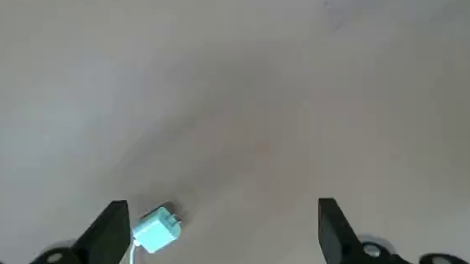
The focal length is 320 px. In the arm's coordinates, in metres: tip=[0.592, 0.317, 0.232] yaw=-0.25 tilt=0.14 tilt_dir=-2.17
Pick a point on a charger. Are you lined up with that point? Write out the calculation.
Charger: pixel (157, 229)
Spot straight below the gripper: (246, 88)
Error right in the picture ≈ -0.111 m
Error up in the picture ≈ -0.177 m
Picture right, in the arm's axes = (cos(yaw), sin(yaw)) = (cos(-0.25), sin(-0.25)) = (0.969, -0.247)
Picture up, in the arm's axes = (-sin(yaw), cos(yaw)) = (0.247, 0.969)
Move = error right · picture right + error up · picture up = -0.111 · (0.969, -0.247) + (-0.177) · (0.247, 0.969) = (-0.151, -0.144) m
Target = tip + move = (0.592, 0.317) + (-0.151, -0.144) = (0.441, 0.173) m
Distance to move = √((-0.151)² + (-0.144)²) = 0.209 m
Lined up (within 0.02 m)? 0.209 ≥ 0.02, so no
